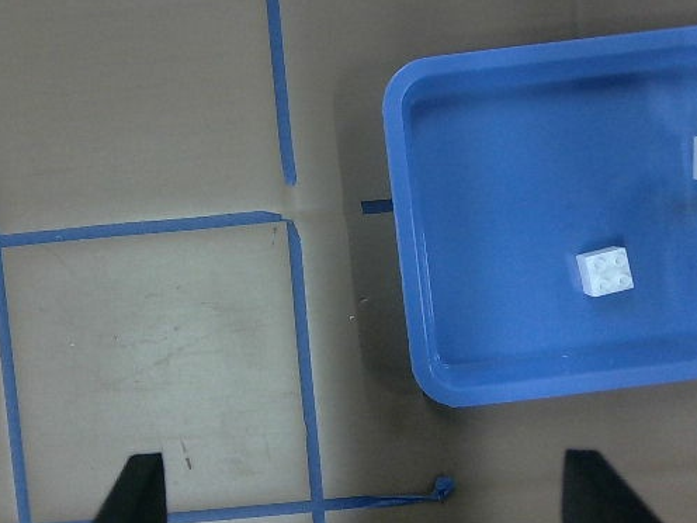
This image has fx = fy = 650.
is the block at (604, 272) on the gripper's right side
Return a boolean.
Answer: true
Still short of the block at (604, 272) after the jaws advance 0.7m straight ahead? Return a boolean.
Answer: false
